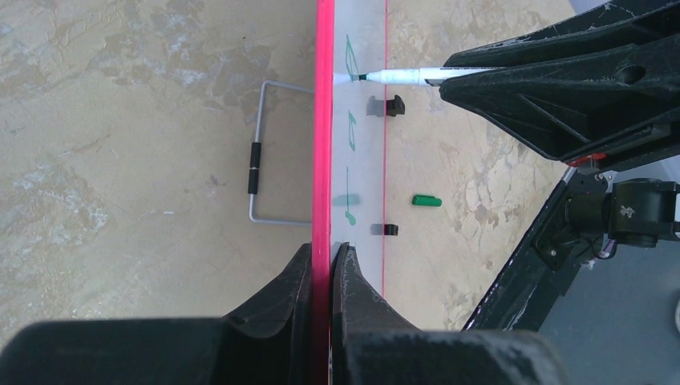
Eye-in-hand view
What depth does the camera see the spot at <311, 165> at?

39.4 centimeters

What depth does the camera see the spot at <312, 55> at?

39.8 centimeters

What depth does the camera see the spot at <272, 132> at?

37.7 centimeters

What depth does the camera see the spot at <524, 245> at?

52.3 centimeters

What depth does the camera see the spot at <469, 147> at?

48.9 centimeters

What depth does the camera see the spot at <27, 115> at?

29.3 centimeters

